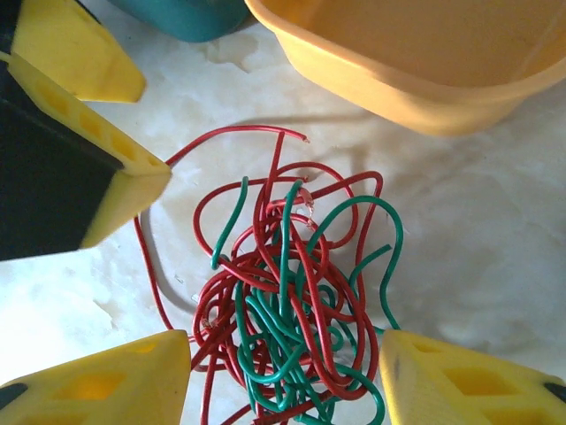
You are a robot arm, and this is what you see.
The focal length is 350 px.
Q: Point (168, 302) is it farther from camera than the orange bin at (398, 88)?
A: yep
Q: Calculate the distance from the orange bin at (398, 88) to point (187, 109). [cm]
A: 15.1cm or so.
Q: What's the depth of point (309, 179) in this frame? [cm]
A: About 20.7cm.
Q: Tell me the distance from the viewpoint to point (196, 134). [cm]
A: Its depth is about 23.2cm.
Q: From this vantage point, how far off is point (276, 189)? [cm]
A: Around 21.1cm.
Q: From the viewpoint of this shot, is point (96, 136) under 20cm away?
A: yep
